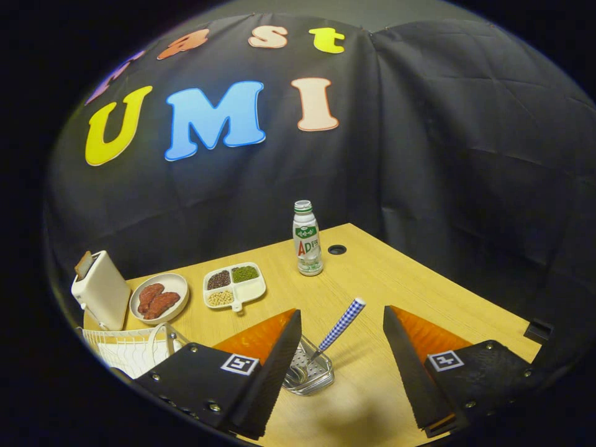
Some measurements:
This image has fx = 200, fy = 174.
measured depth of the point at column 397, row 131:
66.8 centimeters
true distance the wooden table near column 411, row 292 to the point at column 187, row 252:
70.1 centimeters
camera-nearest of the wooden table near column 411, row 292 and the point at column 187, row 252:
the wooden table near column 411, row 292
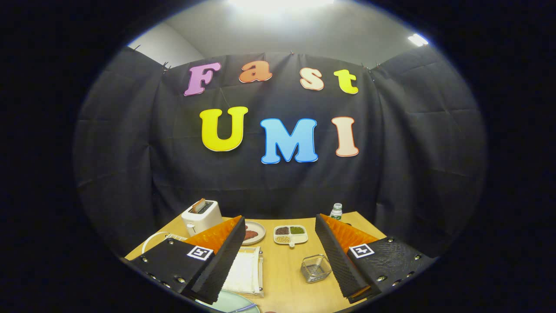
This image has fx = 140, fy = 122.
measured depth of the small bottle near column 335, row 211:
51.6 centimeters
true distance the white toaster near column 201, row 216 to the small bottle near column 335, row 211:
54.6 centimeters
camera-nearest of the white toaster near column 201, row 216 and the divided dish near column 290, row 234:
the white toaster
